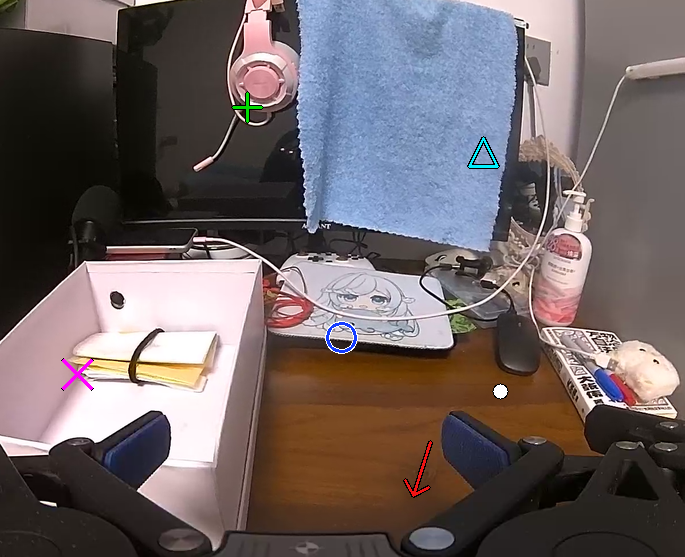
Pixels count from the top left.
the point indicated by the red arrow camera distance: 30.8 cm
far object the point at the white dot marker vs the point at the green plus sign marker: the point at the green plus sign marker
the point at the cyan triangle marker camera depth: 59.3 cm
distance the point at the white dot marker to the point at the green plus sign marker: 46.7 cm
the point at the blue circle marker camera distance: 47.1 cm
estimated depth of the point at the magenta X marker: 39.2 cm
